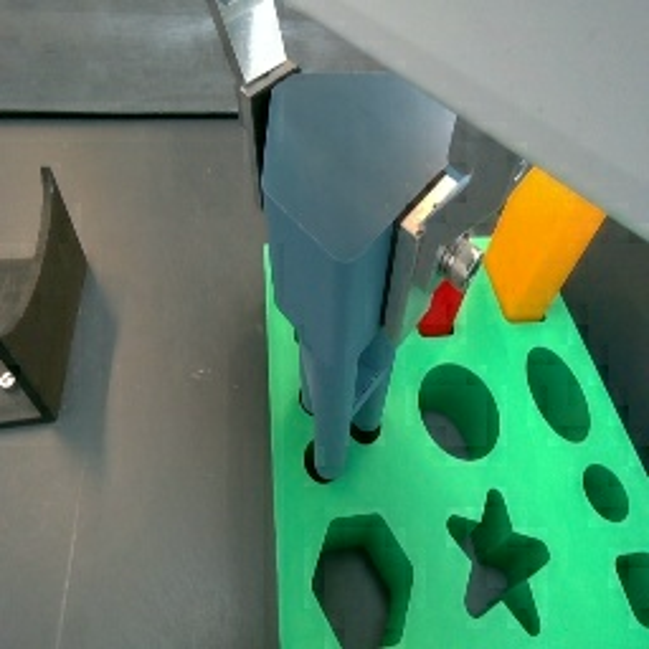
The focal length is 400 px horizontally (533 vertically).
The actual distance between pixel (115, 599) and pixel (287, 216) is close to 21 centimeters.
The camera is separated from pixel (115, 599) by 23 centimeters.
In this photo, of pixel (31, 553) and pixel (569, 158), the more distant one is pixel (31, 553).
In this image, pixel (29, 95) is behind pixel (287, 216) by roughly 31 centimeters.
